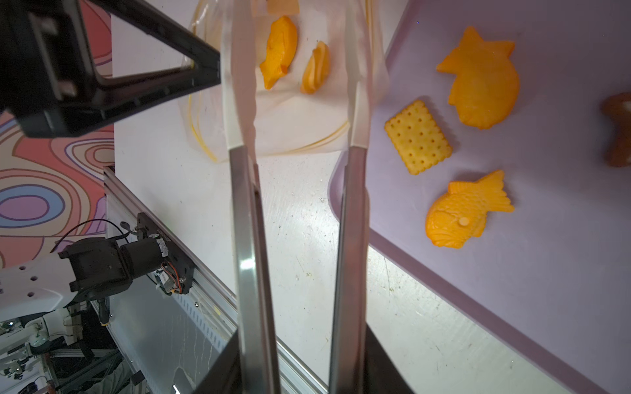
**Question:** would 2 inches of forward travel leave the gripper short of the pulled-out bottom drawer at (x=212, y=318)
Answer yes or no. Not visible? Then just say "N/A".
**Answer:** N/A

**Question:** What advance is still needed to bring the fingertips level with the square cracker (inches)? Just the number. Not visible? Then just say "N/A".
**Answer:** 5

